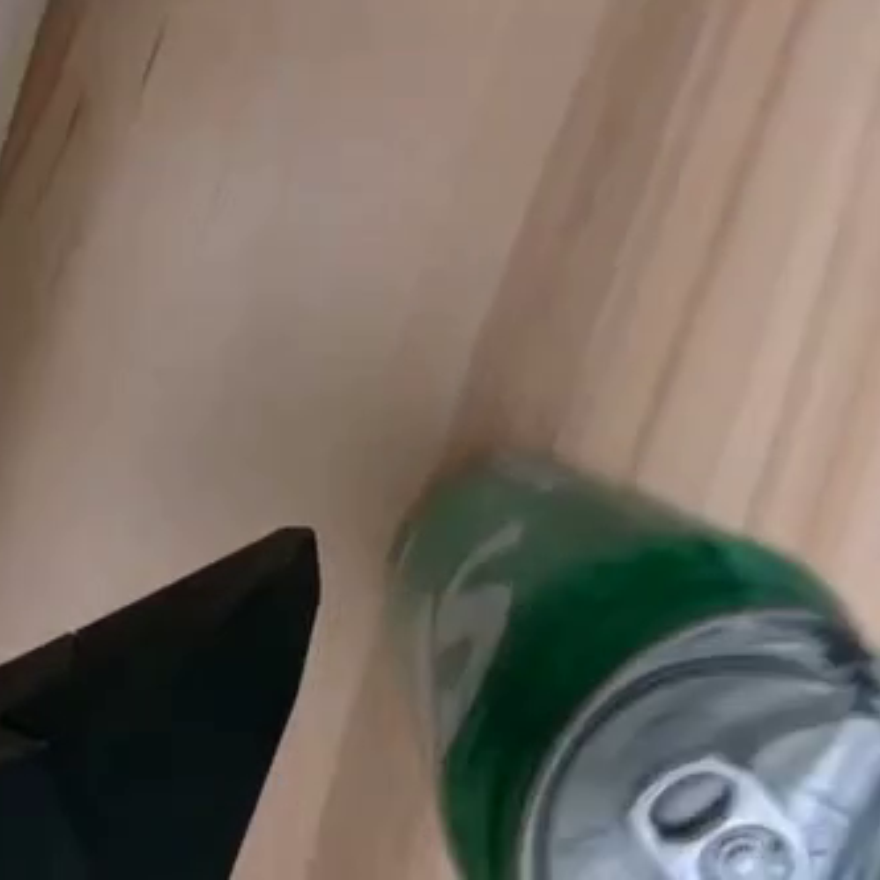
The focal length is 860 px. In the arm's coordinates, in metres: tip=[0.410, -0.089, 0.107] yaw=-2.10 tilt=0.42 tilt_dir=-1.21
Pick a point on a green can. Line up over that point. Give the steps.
Green can: pixel (677, 733)
Where the gripper would land: (612, 545)
Offset right in the image ≈ 0.000 m
Offset up in the image ≈ -0.018 m
Image right, in the arm's axes = (cos(yaw), sin(yaw)) = (cos(-2.10), sin(-2.10)) = (-0.505, -0.863)
Image up, in the arm's axes = (-sin(yaw), cos(yaw)) = (0.863, -0.505)
Move = offset right × image right + offset up × image up = 0.000 × (-0.505, -0.863) + (-0.018) × (0.863, -0.505) = (-0.016, 0.009) m
Goal = tip + move = (0.410, -0.089) + (-0.016, 0.009) = (0.394, -0.080) m
Length of the move = √((-0.016)² + 0.009²) = 0.018 m
Lined up to begin with (within 0.02 m)? 0.018 < 0.02, so yes
